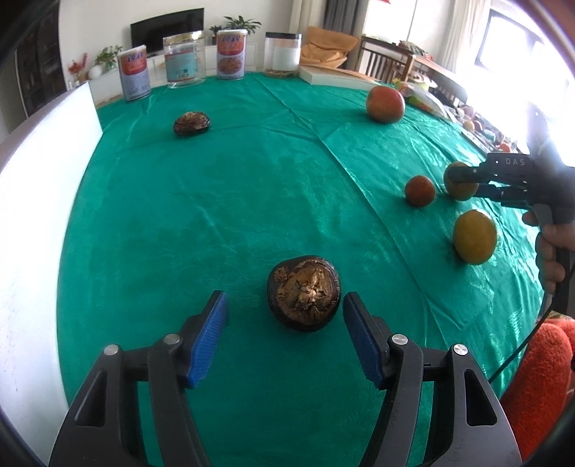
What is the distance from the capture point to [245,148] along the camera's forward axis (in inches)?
8.53

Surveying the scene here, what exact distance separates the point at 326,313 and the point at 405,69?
2.18 metres

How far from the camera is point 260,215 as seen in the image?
165mm

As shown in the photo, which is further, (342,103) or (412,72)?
(412,72)

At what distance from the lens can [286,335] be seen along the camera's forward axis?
0.12 metres

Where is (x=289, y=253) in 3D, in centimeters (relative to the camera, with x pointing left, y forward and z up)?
(-0.4, 14.8, -1.0)

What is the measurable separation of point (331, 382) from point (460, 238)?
15.9 centimetres

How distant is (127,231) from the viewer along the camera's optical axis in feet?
0.47

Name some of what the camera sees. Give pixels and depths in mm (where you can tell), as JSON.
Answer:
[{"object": "white board", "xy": [32, 215]}, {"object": "dark brown dried fruit", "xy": [304, 293], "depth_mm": 103}, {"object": "clear jar", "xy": [184, 60]}, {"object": "white-filled jar", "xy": [282, 54], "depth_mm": 363}]

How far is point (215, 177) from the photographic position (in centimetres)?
18.6

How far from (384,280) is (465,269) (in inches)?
3.91

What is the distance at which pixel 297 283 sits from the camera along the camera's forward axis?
109mm

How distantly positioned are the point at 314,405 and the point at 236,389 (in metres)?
0.04

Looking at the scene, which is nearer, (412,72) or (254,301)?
(254,301)

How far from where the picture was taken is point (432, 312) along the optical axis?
12.9 cm

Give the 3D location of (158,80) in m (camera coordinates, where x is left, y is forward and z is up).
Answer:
(0.298, 0.363, 0.371)

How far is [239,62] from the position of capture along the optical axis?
351mm

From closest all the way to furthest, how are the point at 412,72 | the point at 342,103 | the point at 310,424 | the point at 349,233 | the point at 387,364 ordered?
the point at 387,364 → the point at 310,424 → the point at 349,233 → the point at 342,103 → the point at 412,72
